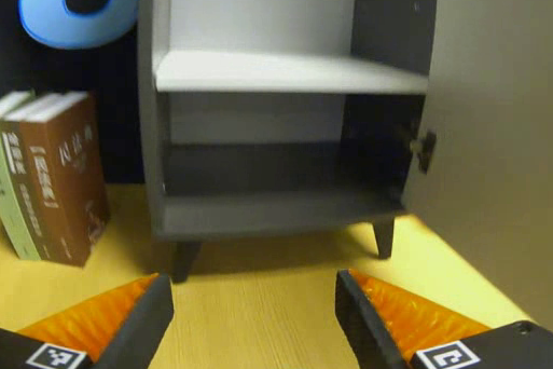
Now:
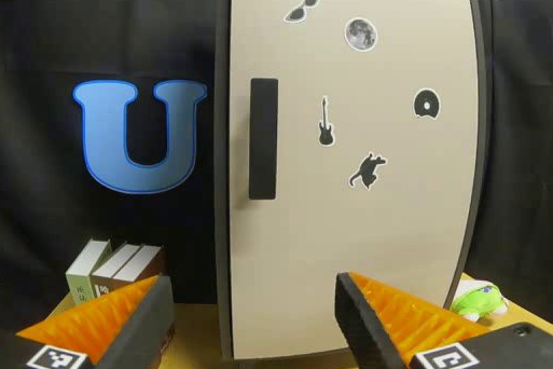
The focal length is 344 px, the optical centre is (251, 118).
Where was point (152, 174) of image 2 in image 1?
[91, 24]
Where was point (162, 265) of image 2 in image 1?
[91, 116]
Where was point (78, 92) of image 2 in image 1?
out of view
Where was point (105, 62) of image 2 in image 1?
out of view
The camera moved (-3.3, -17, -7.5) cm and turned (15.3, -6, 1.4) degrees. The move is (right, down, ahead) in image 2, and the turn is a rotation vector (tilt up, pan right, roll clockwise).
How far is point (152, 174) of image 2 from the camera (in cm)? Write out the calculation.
Same point in image 1: (91, 24)
Lens distortion: too large to triangulate
Depth ≈ 81.7 cm
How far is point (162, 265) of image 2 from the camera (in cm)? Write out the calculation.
Same point in image 1: (91, 116)
Lens distortion: too large to triangulate
Depth ≈ 60.5 cm
